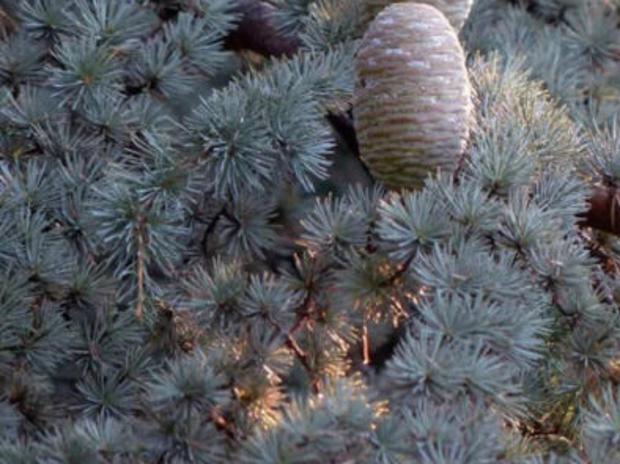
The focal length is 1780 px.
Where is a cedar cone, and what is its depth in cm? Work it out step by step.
Location: (411, 96)
Opposite edges: (411, 3), (411, 186)
Apparent size = 186 - 3 = 183 px
Physical size ≈ 7.8 cm
Depth = focal length · physical size / apparent size = 1780 · 7.8 / 183 = 75.9 cm
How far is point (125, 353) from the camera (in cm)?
78.6
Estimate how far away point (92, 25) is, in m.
0.845
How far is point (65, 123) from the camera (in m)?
0.832
